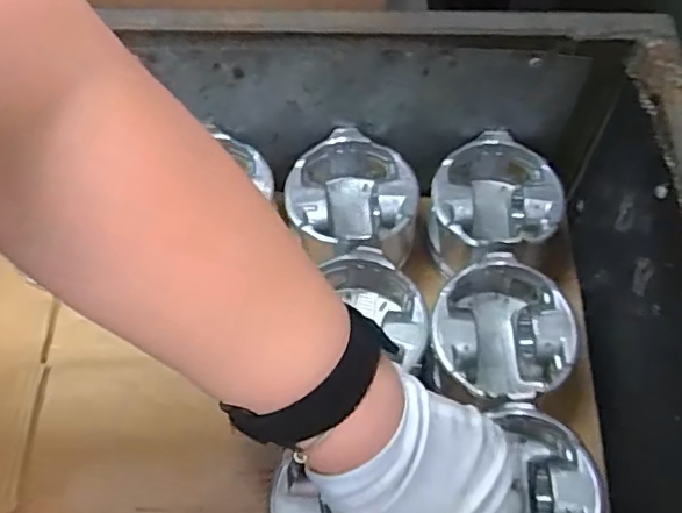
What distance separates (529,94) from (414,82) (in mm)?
86

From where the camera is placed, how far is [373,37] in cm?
44.2

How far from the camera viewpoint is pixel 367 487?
32.0cm

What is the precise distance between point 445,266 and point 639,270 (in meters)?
0.157

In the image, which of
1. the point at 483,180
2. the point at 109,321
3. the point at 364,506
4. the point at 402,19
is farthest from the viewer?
the point at 483,180

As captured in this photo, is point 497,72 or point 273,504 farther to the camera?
point 497,72

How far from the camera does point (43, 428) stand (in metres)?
0.497

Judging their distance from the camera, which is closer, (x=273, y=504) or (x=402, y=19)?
(x=273, y=504)

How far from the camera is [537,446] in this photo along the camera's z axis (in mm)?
450

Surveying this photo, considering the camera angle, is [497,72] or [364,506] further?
[497,72]

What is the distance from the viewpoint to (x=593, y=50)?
17.21 inches

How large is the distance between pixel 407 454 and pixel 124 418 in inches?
10.33

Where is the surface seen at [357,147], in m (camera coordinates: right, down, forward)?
(0.014, -0.089, 0.537)

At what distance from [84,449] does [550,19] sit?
446 mm

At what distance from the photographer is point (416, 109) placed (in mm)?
503

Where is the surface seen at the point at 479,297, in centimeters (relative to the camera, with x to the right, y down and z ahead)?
(10.7, 3.1, 50.1)

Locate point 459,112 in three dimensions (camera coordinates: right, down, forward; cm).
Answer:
(9.1, -11.1, 50.3)

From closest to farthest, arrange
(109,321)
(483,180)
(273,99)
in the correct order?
(109,321)
(273,99)
(483,180)

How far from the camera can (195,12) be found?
1.455 feet

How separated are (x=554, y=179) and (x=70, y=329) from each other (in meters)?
0.399

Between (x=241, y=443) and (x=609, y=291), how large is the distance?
1.015ft

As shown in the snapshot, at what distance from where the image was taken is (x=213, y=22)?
1.447ft

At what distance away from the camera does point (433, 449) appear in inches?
13.60
